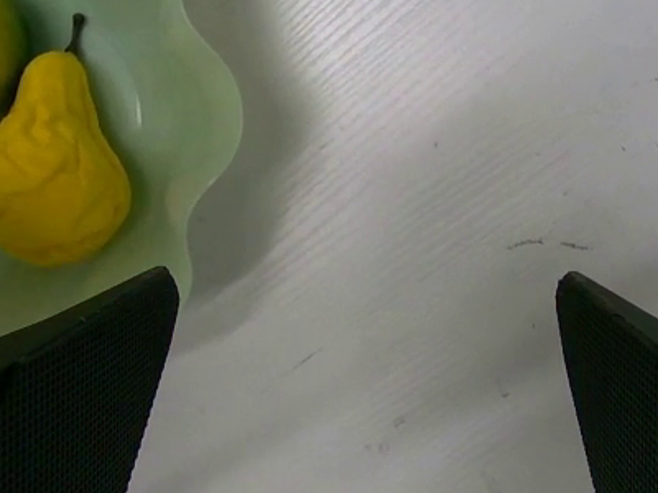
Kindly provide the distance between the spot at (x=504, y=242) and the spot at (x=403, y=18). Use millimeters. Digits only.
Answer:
107
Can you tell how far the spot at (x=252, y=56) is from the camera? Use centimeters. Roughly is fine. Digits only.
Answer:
29
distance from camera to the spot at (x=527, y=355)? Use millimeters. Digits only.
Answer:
285
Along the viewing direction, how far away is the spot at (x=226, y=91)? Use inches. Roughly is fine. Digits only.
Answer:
9
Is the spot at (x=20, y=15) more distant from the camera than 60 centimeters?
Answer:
no
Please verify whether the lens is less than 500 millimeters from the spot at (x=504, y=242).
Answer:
yes
